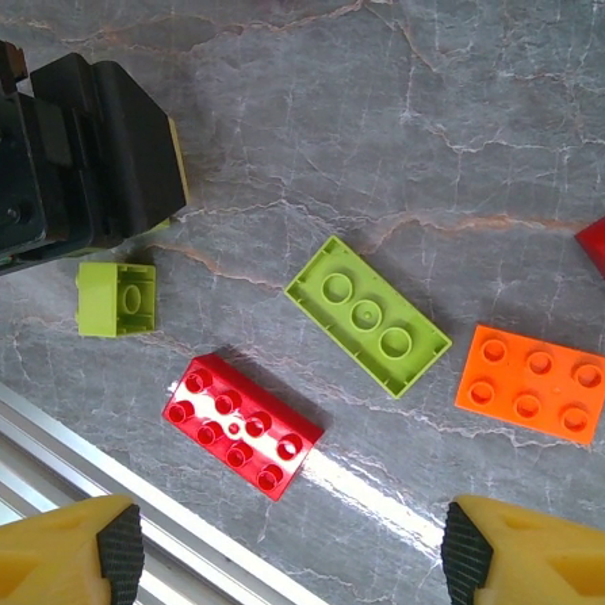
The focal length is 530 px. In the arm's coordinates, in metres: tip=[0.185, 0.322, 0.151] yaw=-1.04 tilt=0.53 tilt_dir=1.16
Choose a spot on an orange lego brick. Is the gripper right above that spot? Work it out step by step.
Orange lego brick: pixel (544, 386)
Where the gripper would land: (391, 398)
Gap right in the image ~ 0.055 m
Gap up in the image ~ 0.009 m
Image right, in the arm's axes = (cos(yaw), sin(yaw)) = (cos(-1.04), sin(-1.04)) = (0.506, -0.862)
Image up, in the arm's axes = (-sin(yaw), cos(yaw)) = (0.862, 0.506)
Move = gap right * image right + gap up * image up = 0.055 * (0.506, -0.862) + 0.009 * (0.862, 0.506) = (0.036, -0.043) m
Goal = tip + move = (0.185, 0.322) + (0.036, -0.043) = (0.221, 0.279) m
Length of the move = sqrt(0.036**2 + (-0.043)**2) = 0.056 m
Lined up (within 0.02 m)? 0.056 >= 0.02, so no
